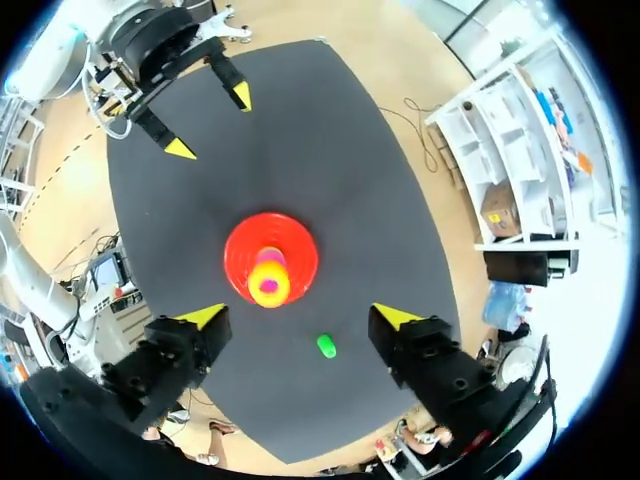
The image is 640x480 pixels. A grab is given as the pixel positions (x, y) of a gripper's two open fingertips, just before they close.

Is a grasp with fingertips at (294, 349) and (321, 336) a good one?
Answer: No

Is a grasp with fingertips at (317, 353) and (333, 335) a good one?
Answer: Yes

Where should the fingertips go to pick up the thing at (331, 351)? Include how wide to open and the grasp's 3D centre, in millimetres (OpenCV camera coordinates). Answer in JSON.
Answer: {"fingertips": [[315, 350], [336, 340]], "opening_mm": 47, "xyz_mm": [38, 221, 375]}

